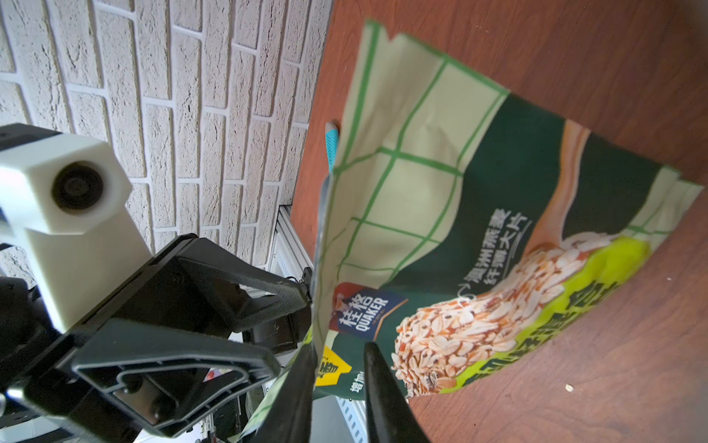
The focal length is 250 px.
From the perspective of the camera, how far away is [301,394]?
0.224 ft

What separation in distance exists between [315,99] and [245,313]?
0.455 m

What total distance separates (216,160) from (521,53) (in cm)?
53.2

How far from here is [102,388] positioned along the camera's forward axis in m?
0.111

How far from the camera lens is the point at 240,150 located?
549 millimetres

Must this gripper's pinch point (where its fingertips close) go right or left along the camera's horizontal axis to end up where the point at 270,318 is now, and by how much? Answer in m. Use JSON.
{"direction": "left", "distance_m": 0.049}

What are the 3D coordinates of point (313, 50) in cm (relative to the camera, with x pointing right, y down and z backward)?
(-5.9, -32.6, -52.1)

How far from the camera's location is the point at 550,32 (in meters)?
0.195

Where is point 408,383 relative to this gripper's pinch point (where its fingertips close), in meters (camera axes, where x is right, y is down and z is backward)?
(0.040, 0.042, -0.054)

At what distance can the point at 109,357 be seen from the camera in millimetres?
105

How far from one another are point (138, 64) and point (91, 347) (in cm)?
47.1

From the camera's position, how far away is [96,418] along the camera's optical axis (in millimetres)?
118

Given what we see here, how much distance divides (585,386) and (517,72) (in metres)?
0.232

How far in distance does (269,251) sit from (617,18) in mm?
720

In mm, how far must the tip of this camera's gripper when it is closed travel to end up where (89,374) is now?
113

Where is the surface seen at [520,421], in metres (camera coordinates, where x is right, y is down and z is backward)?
(0.150, 0.159, -0.208)

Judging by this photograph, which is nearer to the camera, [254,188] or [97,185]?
[97,185]

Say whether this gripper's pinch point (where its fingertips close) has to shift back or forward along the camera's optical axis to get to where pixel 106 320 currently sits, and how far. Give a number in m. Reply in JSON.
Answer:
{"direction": "forward", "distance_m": 0.022}

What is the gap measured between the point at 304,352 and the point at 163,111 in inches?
20.78

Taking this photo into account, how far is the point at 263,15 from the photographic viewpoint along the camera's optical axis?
1.480ft

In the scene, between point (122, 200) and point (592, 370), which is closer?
point (122, 200)

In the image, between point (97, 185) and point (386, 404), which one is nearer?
point (386, 404)

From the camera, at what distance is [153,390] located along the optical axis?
0.126 meters

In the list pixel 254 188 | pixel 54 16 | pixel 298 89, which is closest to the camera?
pixel 54 16

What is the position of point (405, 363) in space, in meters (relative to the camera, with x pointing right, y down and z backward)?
(0.036, 0.077, -0.140)

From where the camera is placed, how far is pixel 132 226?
0.150 metres

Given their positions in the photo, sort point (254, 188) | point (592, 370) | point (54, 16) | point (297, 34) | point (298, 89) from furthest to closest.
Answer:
1. point (254, 188)
2. point (298, 89)
3. point (297, 34)
4. point (54, 16)
5. point (592, 370)
